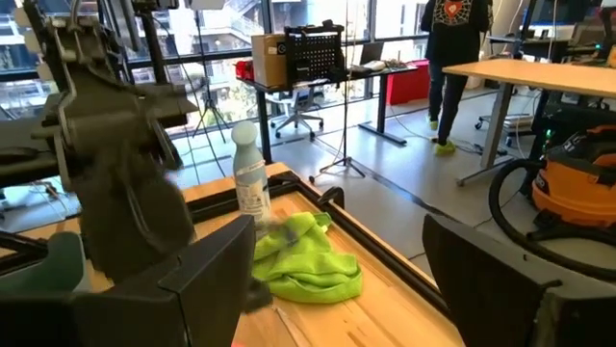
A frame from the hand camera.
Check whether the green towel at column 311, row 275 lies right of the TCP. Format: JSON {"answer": false}
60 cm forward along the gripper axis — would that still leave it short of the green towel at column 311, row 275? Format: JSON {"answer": false}
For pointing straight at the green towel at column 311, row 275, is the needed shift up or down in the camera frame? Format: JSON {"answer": "down"}
